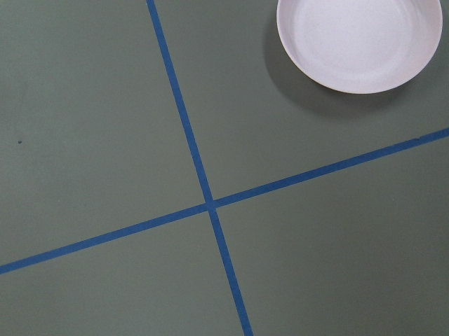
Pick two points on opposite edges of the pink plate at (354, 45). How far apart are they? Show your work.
Actual span ≈ 18.2 cm
Opposite edges: (284, 46), (437, 46)
Span in pixels = 437 − 284 = 153 px
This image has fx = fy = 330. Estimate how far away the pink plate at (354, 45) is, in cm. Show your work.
Distance = focal length × actual span ÷ span in pixels = 330 × 18.2 ÷ 153 = 39.3 cm
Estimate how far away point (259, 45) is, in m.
0.428
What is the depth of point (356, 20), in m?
0.422
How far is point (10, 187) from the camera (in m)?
0.425
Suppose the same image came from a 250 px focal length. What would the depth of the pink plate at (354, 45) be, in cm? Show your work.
Distance = focal length × actual span ÷ span in pixels = 250 × 18.2 ÷ 153 = 29.7 cm
